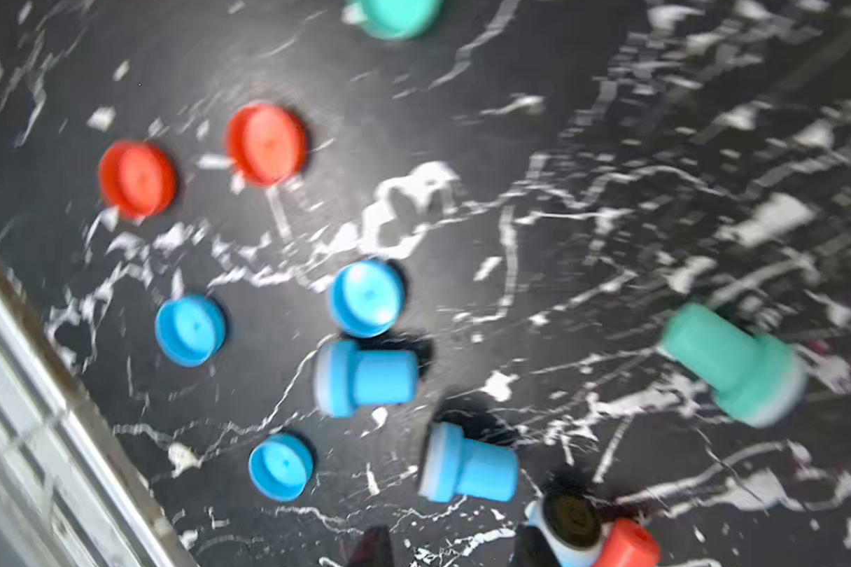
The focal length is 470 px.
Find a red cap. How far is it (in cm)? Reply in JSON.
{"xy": [139, 182], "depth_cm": 18.2}
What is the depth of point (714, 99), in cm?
14.1
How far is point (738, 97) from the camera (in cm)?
13.9
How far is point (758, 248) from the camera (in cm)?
14.9
